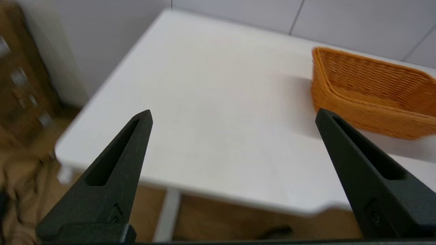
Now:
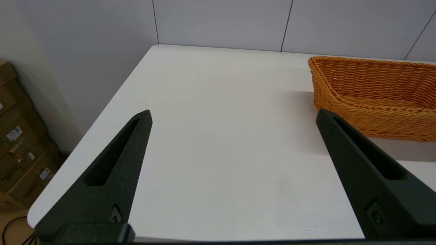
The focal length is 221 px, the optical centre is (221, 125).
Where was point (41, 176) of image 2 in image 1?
[41, 120]
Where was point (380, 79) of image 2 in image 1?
[373, 77]
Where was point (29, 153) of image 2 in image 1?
[30, 96]
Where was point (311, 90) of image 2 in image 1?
[309, 78]
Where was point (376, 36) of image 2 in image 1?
[382, 35]
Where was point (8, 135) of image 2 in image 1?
[12, 75]
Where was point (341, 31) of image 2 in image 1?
[349, 24]
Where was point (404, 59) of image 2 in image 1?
[402, 60]
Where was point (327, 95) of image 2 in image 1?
[323, 85]
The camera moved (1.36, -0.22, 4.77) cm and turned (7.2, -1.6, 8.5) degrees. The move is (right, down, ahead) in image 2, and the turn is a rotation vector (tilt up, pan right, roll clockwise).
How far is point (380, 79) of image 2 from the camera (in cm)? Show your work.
Match in image 1: (373, 77)
Lens distortion: small
Corrected for the turn = (373, 77) rotated by (-7.2, 1.6, -8.5) degrees = (371, 83)
Disparity in x = 371 - 380 = -9 px, too small to triangulate
Depth by eye: about 49.7 cm
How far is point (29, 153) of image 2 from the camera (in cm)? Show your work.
Match in image 1: (30, 96)
Lens distortion: small
Corrected for the turn = (30, 96) rotated by (-7.2, 1.6, -8.5) degrees = (41, 152)
Disparity in x = 41 - 29 = 12 px
Pixels from centre = 41 - 221 = -180 px
Depth = (focal length * move right - pixels from centre * move ahead) / disparity = (221 * 1.36 - (-180) * 4.77) / 12 = (300.56 - (-858.6)) / 12 = 1159.16 / 12 = 96.6 cm
